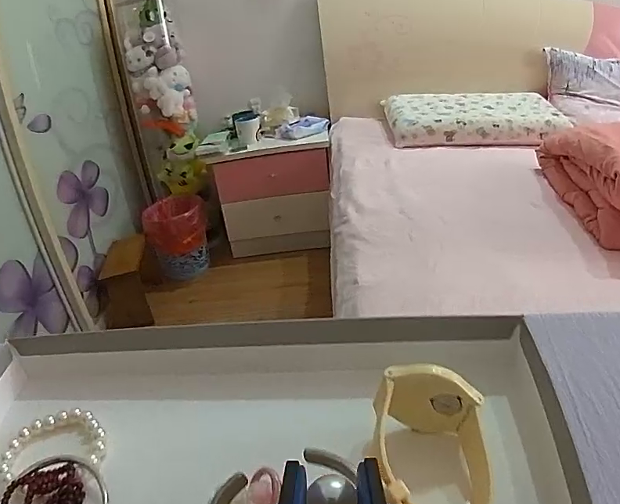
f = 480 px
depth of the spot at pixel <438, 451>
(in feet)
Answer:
~0.7 ft
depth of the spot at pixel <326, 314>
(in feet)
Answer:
~5.1 ft
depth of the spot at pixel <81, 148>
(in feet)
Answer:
~5.4 ft
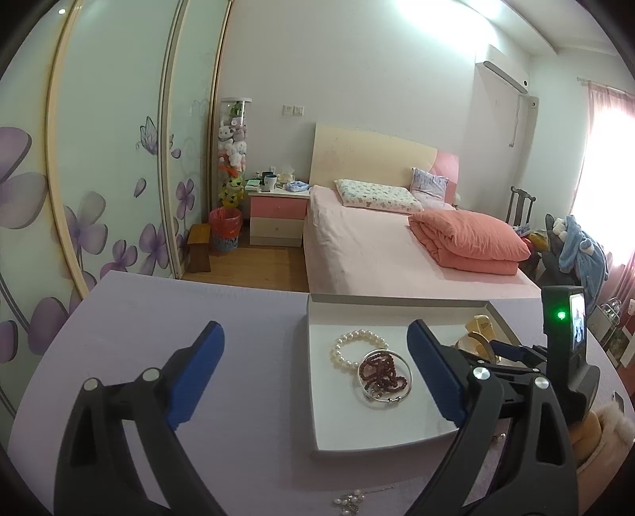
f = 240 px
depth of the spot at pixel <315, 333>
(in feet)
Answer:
~1.0 ft
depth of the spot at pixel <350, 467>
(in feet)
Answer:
~0.5 ft
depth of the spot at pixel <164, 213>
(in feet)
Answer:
~3.9 ft
